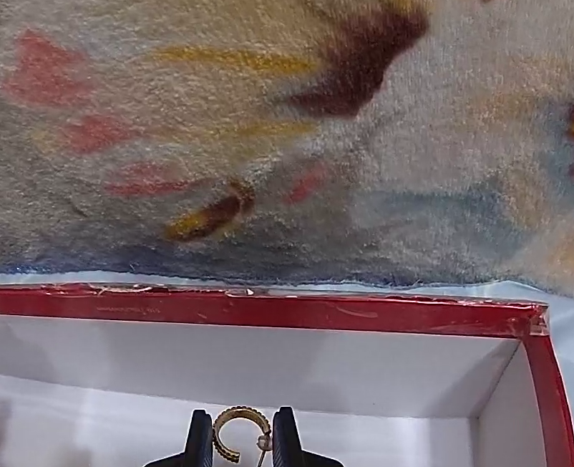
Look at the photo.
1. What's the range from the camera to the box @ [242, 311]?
approx. 16.5 cm
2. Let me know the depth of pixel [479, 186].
approx. 17.8 cm
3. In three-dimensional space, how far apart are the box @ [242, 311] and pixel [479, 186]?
approx. 11.3 cm
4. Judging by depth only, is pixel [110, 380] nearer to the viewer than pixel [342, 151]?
nope
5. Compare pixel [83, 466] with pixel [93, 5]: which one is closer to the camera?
pixel [93, 5]
